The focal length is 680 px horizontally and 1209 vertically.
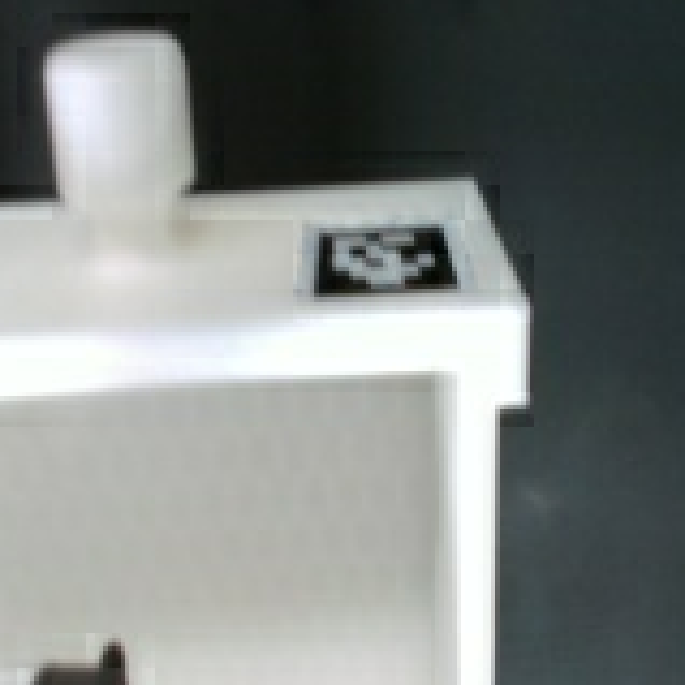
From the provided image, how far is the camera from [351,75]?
0.166m

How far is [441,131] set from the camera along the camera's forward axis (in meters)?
0.168

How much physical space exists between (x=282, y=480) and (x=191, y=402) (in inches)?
0.76

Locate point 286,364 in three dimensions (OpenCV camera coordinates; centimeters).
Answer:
(-0.7, 0.2, 8.4)

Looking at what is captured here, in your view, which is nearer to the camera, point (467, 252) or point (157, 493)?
point (467, 252)

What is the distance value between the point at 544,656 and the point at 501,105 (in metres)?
0.094

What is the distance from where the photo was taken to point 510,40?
0.537 feet

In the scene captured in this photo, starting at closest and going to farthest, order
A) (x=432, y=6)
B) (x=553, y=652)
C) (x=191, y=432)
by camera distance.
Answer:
(x=191, y=432) < (x=432, y=6) < (x=553, y=652)

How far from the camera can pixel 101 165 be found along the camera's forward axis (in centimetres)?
9.0

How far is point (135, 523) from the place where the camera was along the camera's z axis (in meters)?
0.136

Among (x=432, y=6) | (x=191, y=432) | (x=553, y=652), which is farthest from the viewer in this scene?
(x=553, y=652)

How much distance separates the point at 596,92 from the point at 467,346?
4.01 inches

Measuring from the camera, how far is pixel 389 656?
0.465 feet

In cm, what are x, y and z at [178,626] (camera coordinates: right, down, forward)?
(-3.4, 3.3, 14.1)

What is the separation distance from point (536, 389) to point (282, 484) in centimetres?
8.1

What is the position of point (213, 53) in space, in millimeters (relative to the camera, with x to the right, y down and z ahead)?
(-31, -39, 166)

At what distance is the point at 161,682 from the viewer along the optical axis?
14.5cm

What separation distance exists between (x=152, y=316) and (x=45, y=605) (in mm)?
73

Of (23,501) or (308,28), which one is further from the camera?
(308,28)

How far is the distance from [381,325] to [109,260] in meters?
0.041

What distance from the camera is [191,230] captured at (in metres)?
0.109

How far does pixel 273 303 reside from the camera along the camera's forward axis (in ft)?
0.290

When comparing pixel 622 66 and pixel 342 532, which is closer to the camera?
pixel 342 532
